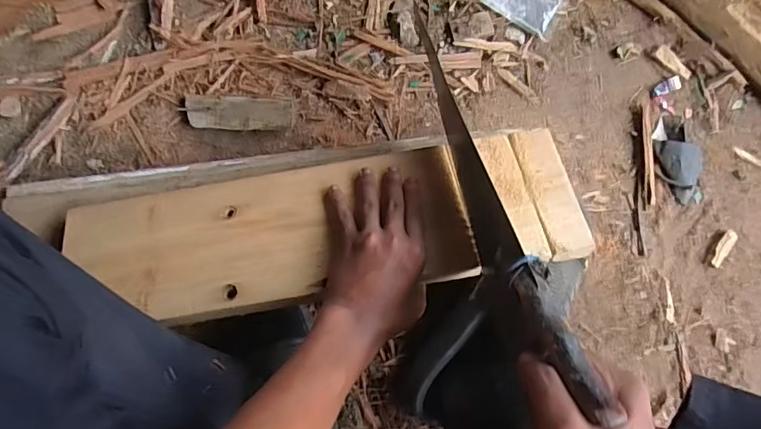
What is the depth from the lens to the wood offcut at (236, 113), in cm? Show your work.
Edge pixels: (179, 109), (293, 112)
Actual size parallel to the image plane ≈ 13.1 cm
Size in pixels = sqrt((293 - 179)^2 + (112 - 109)^2) = 114 px
Focal length ≈ 500 px
Depth = focal length * actual size / size in pixels = 500 * 13.1 / 114 = 57.5 cm
